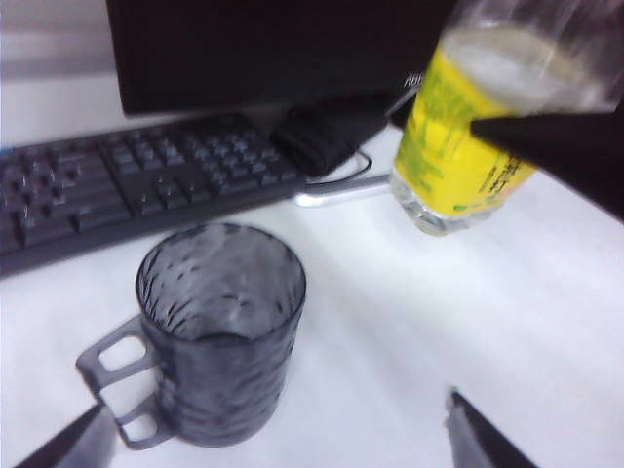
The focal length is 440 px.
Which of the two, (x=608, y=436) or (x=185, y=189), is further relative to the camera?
(x=185, y=189)

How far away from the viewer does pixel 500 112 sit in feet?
0.613

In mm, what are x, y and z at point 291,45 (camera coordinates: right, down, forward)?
(-23, -149, 348)

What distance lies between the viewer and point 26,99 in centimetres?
36.5

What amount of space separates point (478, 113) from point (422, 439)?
18.6 centimetres

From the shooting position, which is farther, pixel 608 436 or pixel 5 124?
pixel 5 124

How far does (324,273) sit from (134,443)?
174 millimetres

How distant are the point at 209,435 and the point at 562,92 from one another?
0.745 feet

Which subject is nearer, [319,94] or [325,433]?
[325,433]

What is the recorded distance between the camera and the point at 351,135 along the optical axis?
1.493 feet

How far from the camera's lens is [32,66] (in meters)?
0.356

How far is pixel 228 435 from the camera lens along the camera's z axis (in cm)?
23.4

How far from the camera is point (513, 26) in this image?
0.549ft

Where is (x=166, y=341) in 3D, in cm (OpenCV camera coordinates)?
(-6.3, 4.4, 18.2)

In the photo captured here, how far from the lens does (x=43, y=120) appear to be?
1.247 feet

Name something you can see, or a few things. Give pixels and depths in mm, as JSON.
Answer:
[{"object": "black keyboard", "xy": [127, 185], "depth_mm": 355}, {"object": "cup", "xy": [219, 331], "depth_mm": 285}, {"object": "bottle", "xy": [458, 147], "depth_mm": 209}]

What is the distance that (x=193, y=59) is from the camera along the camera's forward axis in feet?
1.063

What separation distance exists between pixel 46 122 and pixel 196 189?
0.485 feet
